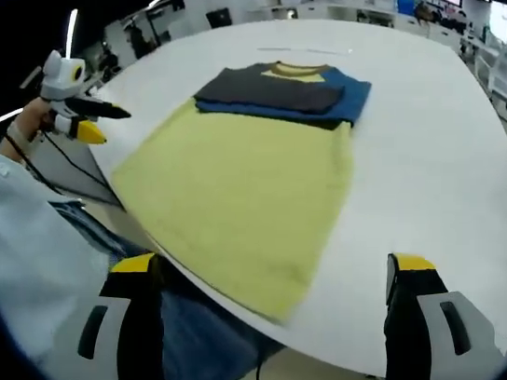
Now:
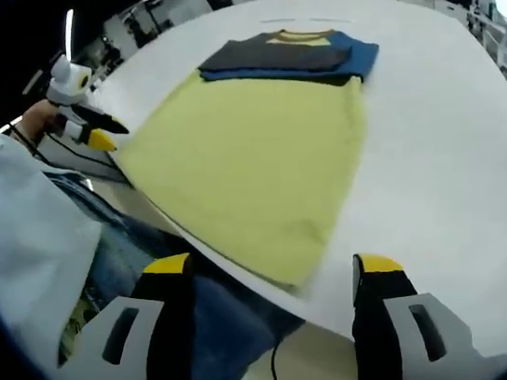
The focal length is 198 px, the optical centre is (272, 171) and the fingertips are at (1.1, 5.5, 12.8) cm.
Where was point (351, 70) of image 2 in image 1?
[342, 114]
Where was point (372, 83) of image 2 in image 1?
[362, 125]
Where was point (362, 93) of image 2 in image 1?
[351, 138]
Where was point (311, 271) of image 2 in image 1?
[294, 307]
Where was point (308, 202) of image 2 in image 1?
[293, 246]
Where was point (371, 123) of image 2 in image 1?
[357, 170]
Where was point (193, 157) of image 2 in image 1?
[185, 192]
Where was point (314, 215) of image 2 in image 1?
[298, 258]
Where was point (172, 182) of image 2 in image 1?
[165, 212]
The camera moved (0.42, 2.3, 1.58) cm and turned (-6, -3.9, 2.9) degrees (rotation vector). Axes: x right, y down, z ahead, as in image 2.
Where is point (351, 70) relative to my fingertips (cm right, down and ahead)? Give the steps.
Match in image 1: (342, 114)
Lens distortion: too large to triangulate
Depth by eye ~ 23.5 cm
Right of the camera ~ 11.0 cm
Down from the camera ~ -14.1 cm
From the fingertips = (right, down, depth) - fingertips = (11.0, -14.1, 23.5) - (1.1, 5.5, 12.8) = (9.9, -19.6, 10.7) cm
Would closing now pinch that exact spot? no
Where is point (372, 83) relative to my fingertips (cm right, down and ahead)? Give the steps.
Match in image 1: (362, 125)
Lens distortion: too large to triangulate
Depth by eye ~ 22.3 cm
Right of the camera ~ 13.4 cm
Down from the camera ~ -11.8 cm
From the fingertips = (right, down, depth) - fingertips = (13.4, -11.8, 22.3) - (1.1, 5.5, 12.8) = (12.3, -17.3, 9.5) cm
Would closing now pinch that exact spot? no
